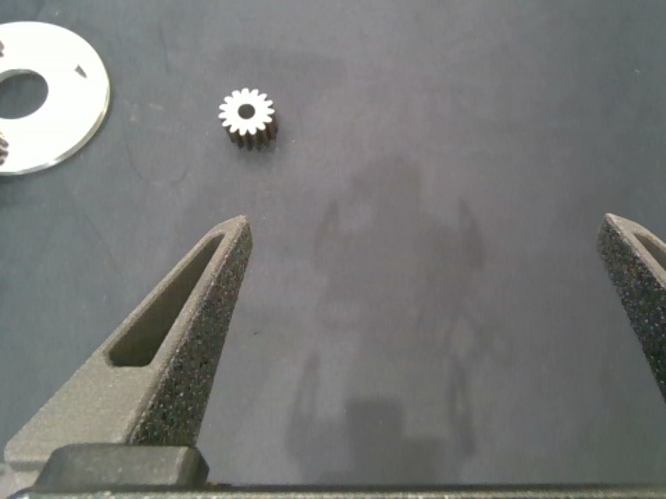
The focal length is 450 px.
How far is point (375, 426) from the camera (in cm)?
32.8
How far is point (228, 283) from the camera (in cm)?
10.9
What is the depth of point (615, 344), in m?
0.357
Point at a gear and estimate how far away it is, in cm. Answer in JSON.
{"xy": [249, 118], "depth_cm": 36.6}
